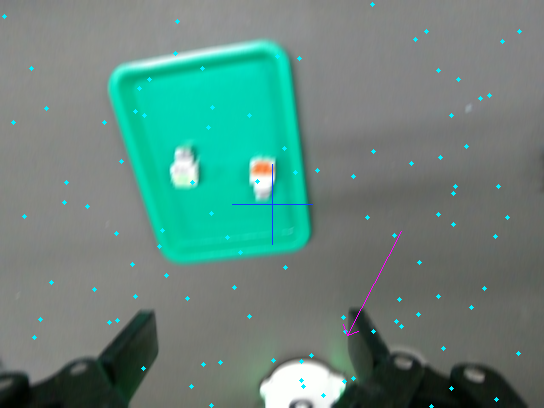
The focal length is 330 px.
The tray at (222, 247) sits 59.7 cm from the camera.
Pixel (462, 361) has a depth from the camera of 70.1 cm.
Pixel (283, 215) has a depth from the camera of 58.0 cm.
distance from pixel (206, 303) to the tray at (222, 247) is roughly 14.4 cm
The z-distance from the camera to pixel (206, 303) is 66.2 cm.
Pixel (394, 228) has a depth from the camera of 58.1 cm.
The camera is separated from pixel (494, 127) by 50.5 cm.
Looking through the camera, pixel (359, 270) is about 61.9 cm away.
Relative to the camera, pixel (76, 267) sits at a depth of 63.9 cm.
